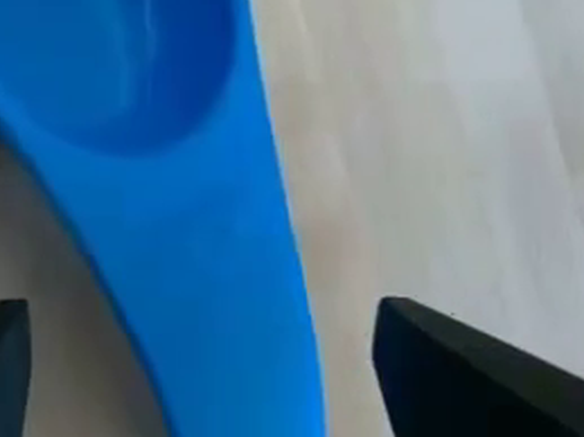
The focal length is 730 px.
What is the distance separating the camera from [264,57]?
0.15m

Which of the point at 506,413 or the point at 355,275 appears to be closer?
the point at 506,413

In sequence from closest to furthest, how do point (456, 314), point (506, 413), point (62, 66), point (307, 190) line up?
point (506, 413) → point (62, 66) → point (307, 190) → point (456, 314)

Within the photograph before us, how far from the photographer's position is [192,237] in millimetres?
104

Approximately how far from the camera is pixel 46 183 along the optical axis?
0.292 ft

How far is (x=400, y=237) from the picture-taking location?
0.17 metres

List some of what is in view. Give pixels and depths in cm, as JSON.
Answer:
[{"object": "blue cup", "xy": [109, 131], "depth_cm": 10.1}]

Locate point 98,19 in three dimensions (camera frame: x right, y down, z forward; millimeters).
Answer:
(-29, -30, 107)

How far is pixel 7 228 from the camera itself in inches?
4.18

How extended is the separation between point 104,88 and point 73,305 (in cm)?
3.5

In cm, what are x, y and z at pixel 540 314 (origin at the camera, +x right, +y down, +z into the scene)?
(6.3, 2.5, 21.0)

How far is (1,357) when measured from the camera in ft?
0.27

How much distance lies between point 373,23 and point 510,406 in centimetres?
11.7

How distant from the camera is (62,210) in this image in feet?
0.30

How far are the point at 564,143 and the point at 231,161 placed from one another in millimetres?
152

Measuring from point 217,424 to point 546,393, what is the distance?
1.92 inches

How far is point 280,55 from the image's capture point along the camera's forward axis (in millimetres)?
154

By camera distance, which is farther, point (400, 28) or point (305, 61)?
point (400, 28)
